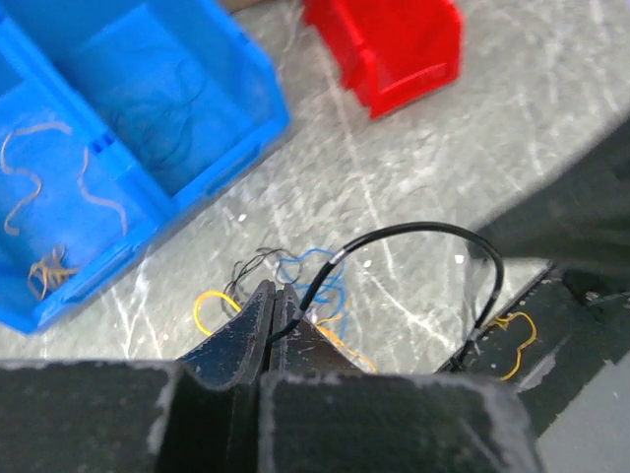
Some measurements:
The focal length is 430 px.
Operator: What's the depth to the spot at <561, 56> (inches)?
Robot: Estimated at 21.9in.
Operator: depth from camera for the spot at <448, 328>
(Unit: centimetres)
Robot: Roughly 46.6cm from the viewpoint.
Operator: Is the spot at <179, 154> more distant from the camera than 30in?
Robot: no
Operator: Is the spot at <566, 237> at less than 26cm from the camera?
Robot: yes
